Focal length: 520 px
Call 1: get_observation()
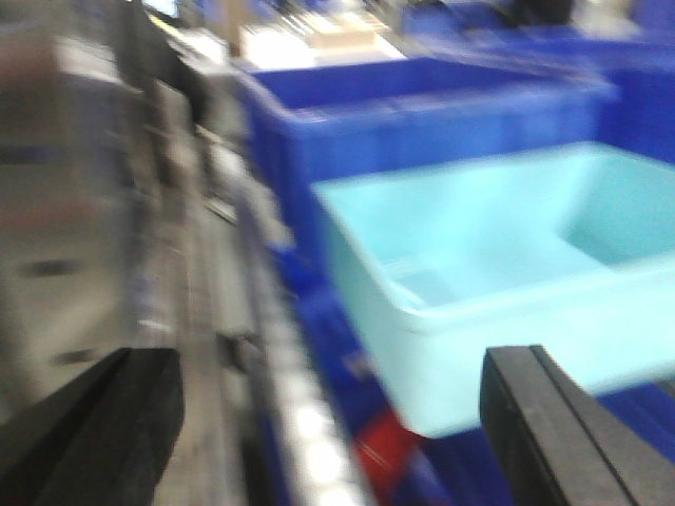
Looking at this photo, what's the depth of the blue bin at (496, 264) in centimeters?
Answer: 54.4 centimetres.
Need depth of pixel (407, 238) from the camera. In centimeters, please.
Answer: 53.7 centimetres.
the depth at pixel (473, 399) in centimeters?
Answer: 33.4 centimetres.
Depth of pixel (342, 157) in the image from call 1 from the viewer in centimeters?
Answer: 49.3 centimetres.
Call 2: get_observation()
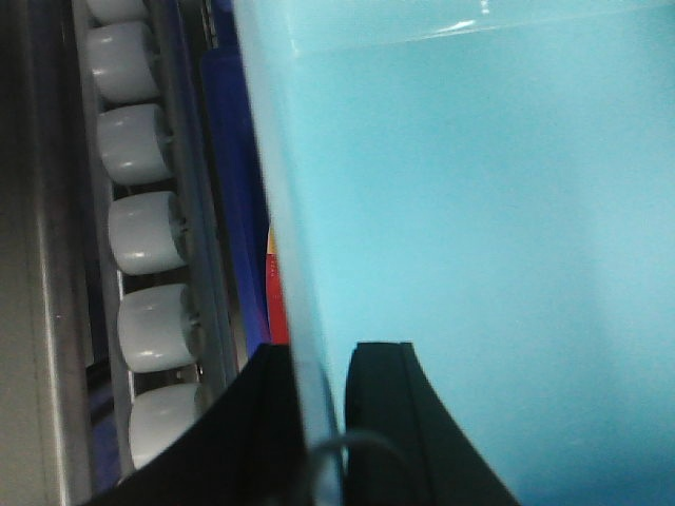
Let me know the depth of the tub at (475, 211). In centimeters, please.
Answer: 20.1 centimetres.
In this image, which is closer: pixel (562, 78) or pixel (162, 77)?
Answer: Pixel (562, 78).
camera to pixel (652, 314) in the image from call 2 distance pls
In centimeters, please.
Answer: 19.9 centimetres.
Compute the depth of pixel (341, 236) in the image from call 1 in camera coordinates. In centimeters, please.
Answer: 40.7 centimetres.
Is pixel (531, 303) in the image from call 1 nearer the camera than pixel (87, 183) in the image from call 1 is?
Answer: No.
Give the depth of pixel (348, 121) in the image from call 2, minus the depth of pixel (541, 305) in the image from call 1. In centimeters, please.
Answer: -10.2 centimetres.
